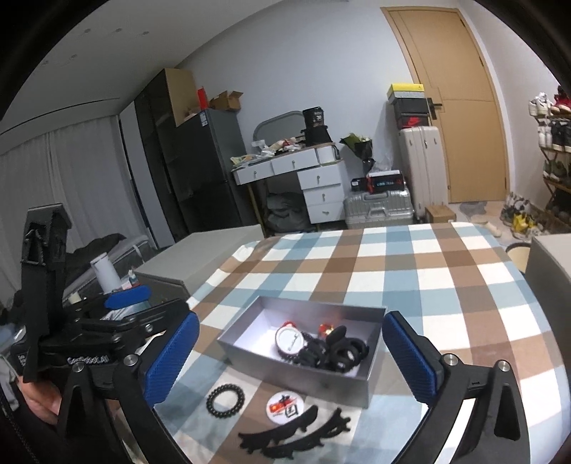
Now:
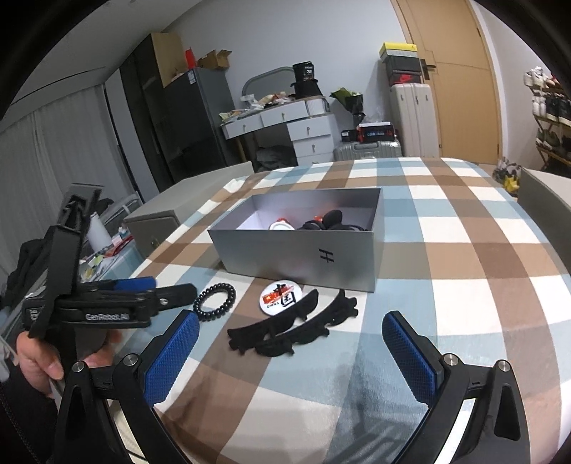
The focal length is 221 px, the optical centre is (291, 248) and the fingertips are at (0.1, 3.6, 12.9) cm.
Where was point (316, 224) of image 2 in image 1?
[320, 344]
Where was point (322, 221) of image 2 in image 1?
[325, 338]
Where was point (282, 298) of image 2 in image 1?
[286, 410]
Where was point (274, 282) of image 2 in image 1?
[279, 392]
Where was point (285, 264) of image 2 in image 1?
[289, 378]
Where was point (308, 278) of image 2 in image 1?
[309, 392]
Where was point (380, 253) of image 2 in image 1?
[379, 368]
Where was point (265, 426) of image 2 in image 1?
out of view
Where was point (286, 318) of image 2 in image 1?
[288, 429]
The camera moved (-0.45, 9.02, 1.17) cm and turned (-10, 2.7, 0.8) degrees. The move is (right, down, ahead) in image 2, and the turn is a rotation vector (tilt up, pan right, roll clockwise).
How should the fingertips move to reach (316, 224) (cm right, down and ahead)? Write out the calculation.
Match in image 1: (320, 344)
Lens distortion: too large to triangulate
Estimated depth ≈ 23.4 cm
Right of the camera = (x - centre x) * depth / focal length = (316 - 291) * 23.4 / 221 = 2.6 cm
Down from the camera = (y - centre y) * depth / focal length = (224 - 248) * 23.4 / 221 = -2.5 cm
From the fingertips = (right, down, depth) - fingertips = (2.6, -2.5, 23.4) - (0.1, 3.6, 12.9) = (2.5, -6.1, 10.5) cm
Between the fingers? no
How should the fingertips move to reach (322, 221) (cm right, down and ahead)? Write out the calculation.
Match in image 1: (325, 338)
Lens distortion: too large to triangulate
Estimated depth ≈ 24.0 cm
Right of the camera = (x - centre x) * depth / focal length = (322 - 291) * 24.0 / 221 = 3.4 cm
Down from the camera = (y - centre y) * depth / focal length = (221 - 248) * 24.0 / 221 = -2.9 cm
From the fingertips = (right, down, depth) - fingertips = (3.4, -2.9, 24.0) - (0.1, 3.6, 12.9) = (3.3, -6.5, 11.1) cm
Between the fingers? no
